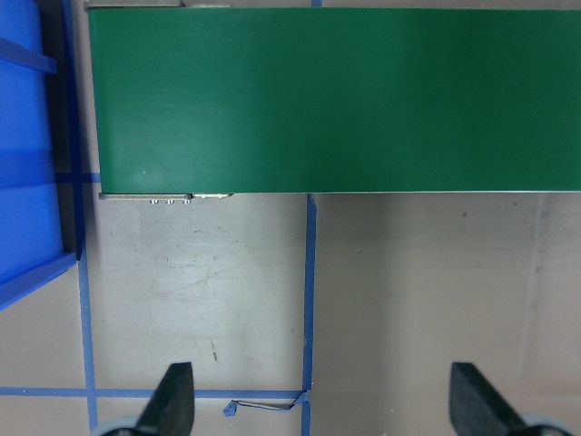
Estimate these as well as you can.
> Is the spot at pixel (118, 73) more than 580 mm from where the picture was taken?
no
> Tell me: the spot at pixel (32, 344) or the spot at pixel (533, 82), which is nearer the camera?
the spot at pixel (533, 82)
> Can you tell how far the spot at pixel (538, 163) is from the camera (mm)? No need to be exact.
364 mm
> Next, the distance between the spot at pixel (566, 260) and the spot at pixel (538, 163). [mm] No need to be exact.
149 mm
